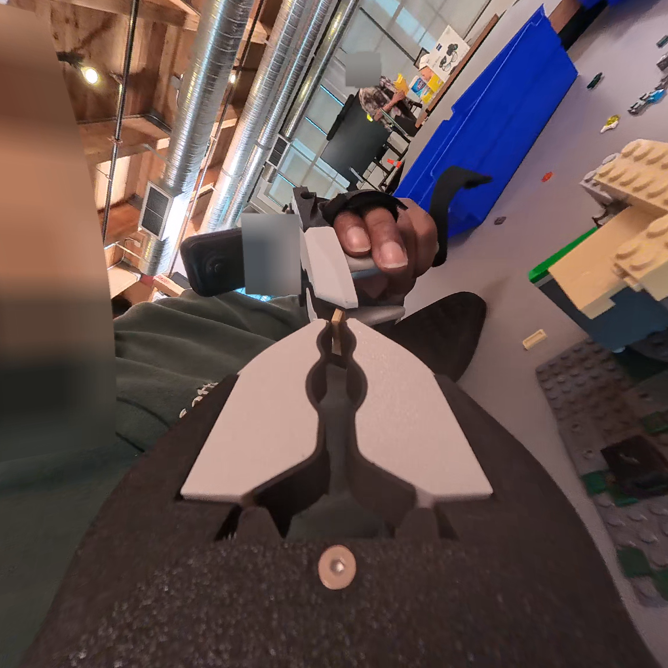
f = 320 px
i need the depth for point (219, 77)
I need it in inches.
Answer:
I'd estimate 128.4 inches.
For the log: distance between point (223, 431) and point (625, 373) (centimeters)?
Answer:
I get 19.7 centimeters.
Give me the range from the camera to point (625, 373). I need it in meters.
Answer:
0.163 meters, roughly.
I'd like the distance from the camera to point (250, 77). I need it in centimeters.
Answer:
Approximately 492.7 centimeters.
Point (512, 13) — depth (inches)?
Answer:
Point (512, 13) sits about 45.1 inches away.
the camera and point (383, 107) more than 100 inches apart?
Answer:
yes
